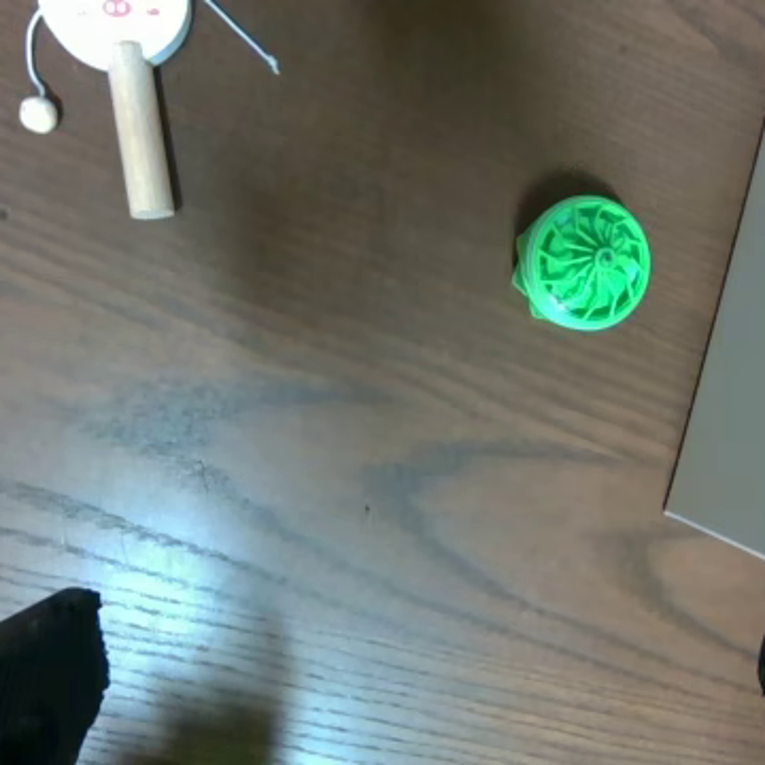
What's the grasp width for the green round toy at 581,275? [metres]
0.052 m wide.
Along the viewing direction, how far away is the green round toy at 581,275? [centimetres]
Maybe 26.3 cm.
